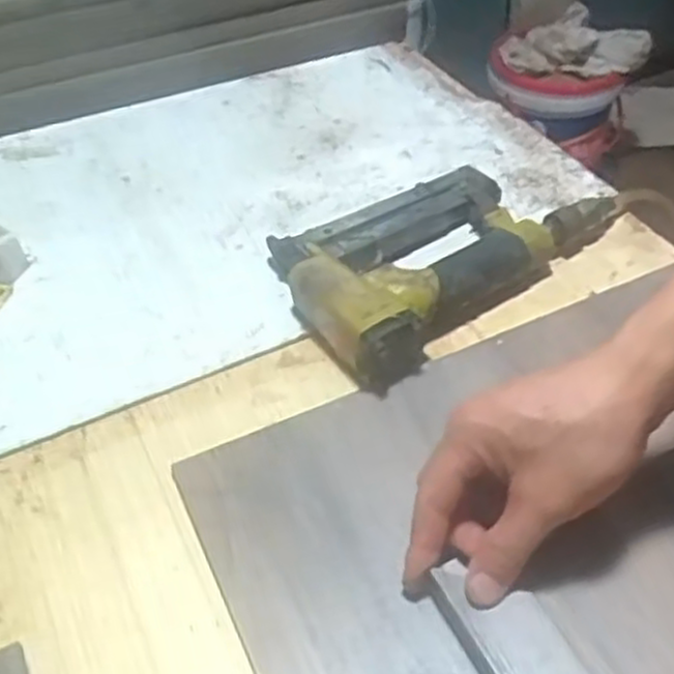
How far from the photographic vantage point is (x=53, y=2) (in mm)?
708

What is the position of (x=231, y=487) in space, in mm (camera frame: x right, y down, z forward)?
(-59, 84, 464)

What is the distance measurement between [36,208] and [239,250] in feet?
0.584

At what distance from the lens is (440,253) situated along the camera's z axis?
2.024 feet

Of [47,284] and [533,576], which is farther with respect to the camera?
[47,284]

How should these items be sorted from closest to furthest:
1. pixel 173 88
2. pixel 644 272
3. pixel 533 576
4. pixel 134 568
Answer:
pixel 533 576
pixel 134 568
pixel 644 272
pixel 173 88

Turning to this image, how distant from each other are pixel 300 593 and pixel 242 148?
0.424 m

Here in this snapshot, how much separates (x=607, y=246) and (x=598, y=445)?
0.901 ft

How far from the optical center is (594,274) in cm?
57.1

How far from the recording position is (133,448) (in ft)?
1.588

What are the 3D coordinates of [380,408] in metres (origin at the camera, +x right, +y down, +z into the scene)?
(0.026, 0.043, 0.490)

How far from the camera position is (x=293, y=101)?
2.437 feet

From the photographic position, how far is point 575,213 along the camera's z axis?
22.87 inches

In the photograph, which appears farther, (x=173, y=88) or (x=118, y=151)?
(x=173, y=88)

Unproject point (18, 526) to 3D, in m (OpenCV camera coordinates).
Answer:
(-0.175, 0.104, 0.457)

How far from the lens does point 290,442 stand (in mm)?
480

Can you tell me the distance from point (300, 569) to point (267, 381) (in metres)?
0.134

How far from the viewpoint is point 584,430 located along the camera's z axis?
356mm

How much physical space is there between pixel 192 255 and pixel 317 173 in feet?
0.431

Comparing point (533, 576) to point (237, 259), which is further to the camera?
point (237, 259)

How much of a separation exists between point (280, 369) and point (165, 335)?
0.084 metres

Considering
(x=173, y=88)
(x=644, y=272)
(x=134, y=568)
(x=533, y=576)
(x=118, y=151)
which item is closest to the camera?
(x=533, y=576)

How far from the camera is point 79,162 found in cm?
71.7
